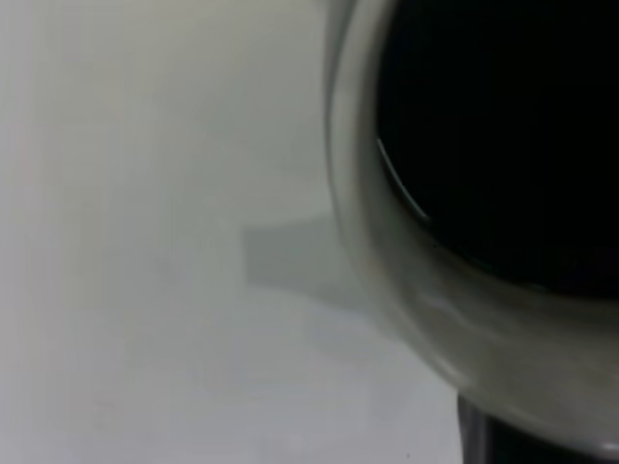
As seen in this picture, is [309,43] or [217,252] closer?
[309,43]

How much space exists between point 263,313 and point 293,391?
3.5 cm

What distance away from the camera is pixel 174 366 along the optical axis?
223 millimetres

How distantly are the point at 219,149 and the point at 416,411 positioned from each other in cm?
11.6

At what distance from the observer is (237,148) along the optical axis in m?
0.177

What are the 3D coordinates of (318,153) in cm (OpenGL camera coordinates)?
(0.1, 2.5, -17.5)

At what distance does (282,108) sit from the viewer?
0.169 m

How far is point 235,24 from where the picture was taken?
0.161 meters

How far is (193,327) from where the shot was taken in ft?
0.697

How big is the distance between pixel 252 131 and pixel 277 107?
1.1 cm

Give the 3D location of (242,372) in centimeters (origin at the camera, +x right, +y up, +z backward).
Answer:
(-2.7, -4.9, -21.9)

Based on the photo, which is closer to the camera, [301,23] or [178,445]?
[301,23]

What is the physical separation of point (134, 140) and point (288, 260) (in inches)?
2.38

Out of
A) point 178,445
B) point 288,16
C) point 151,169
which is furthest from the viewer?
point 178,445

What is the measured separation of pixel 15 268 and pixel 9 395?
0.065m

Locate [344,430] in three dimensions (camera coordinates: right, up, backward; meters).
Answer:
(0.011, -0.072, -0.224)

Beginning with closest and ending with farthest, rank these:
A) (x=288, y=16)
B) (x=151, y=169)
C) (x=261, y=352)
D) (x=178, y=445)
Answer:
(x=288, y=16), (x=151, y=169), (x=261, y=352), (x=178, y=445)

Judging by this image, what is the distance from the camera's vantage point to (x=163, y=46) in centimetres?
16.7

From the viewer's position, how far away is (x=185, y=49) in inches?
6.54

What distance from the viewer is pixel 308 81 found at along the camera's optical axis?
166 millimetres

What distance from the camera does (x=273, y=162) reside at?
178mm

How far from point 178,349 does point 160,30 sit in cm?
11.2

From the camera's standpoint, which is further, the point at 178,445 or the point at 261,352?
the point at 178,445
